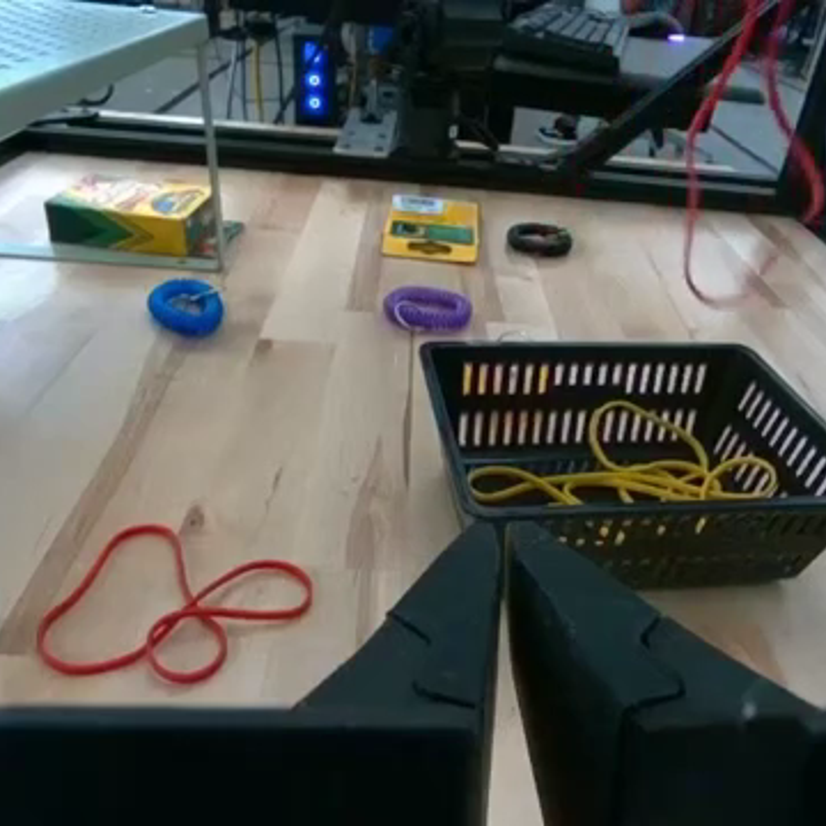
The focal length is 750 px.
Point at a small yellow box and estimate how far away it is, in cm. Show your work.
Pixel: (115, 214)
Opposite edges: (46, 208), (211, 222)
Size in the image = sqrt((211 - 46)^2 + (222 - 208)^2) = 166 px
Physical size: about 10.9 cm
Distance = focal length * physical size / size in the image = 750 * 10.9 / 166 = 49.2 cm
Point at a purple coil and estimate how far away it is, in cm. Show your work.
Pixel: (421, 308)
Opposite edges: (384, 309), (471, 309)
Size in the image = 471 - 384 = 87 px
Physical size: about 5.5 cm
Distance = focal length * physical size / size in the image = 750 * 5.5 / 87 = 47.4 cm
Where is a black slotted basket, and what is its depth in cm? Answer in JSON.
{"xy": [517, 393], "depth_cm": 33.6}
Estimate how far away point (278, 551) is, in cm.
28.6
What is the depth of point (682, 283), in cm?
55.8
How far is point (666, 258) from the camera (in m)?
0.598
